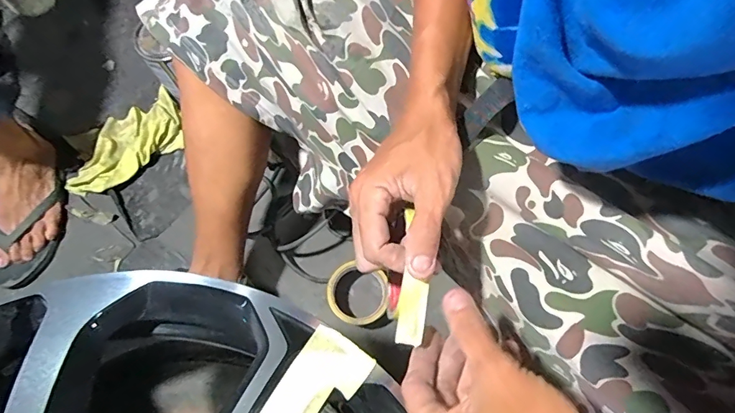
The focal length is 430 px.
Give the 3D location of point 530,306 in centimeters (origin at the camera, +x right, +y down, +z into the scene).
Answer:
(12.2, 7.5, 32.3)

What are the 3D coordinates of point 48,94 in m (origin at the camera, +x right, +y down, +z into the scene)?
(-0.613, -0.215, 0.832)

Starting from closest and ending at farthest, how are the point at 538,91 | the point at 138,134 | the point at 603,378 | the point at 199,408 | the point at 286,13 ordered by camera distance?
the point at 538,91 < the point at 603,378 < the point at 286,13 < the point at 199,408 < the point at 138,134

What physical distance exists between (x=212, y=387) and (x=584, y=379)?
0.393 meters

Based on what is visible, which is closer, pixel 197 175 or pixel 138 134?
pixel 197 175

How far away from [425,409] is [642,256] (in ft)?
0.570

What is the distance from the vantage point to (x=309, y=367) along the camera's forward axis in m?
0.310

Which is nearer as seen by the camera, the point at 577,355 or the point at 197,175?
the point at 577,355

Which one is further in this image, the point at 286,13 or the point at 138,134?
the point at 138,134

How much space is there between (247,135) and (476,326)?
1.202 feet

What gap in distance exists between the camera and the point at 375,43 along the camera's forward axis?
1.385ft

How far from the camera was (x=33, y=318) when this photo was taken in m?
0.339

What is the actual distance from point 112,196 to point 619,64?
78.1 cm

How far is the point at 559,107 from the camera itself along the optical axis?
0.245m

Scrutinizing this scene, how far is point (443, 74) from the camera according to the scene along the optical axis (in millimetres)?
336

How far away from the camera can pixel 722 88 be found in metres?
0.174

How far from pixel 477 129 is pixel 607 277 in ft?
0.481

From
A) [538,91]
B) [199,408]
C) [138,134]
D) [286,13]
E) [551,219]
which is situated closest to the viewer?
[538,91]

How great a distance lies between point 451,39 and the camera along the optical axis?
346 mm

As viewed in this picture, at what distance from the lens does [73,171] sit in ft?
2.553

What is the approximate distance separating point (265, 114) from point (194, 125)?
83mm

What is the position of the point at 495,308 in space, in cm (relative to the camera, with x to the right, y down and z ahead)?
(10.9, 8.7, 36.9)

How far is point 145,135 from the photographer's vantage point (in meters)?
0.773
